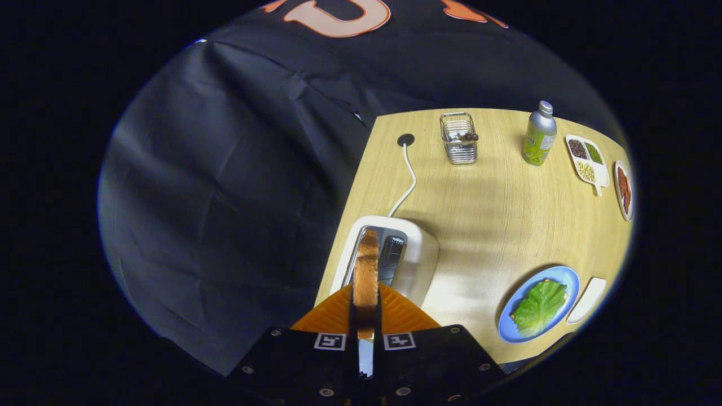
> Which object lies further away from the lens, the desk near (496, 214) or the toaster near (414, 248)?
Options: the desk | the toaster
the desk
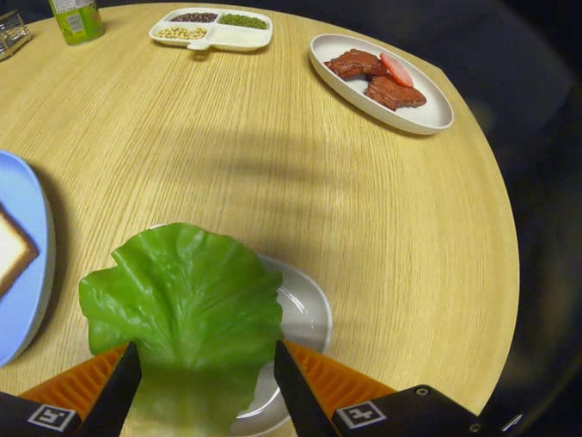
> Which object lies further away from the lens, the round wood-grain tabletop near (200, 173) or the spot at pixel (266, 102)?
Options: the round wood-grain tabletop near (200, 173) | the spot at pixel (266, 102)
the spot at pixel (266, 102)
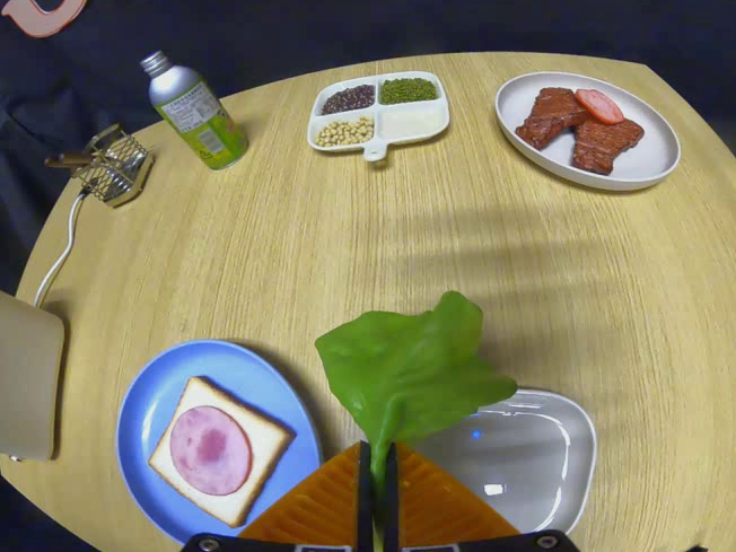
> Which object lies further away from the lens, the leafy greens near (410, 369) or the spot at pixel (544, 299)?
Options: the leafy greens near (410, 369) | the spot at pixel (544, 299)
the spot at pixel (544, 299)
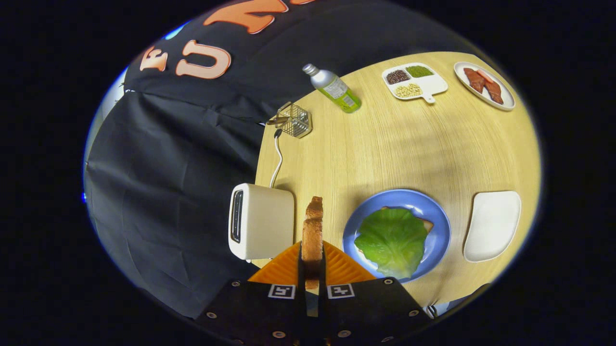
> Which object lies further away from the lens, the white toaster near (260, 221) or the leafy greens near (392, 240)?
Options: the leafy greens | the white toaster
the white toaster
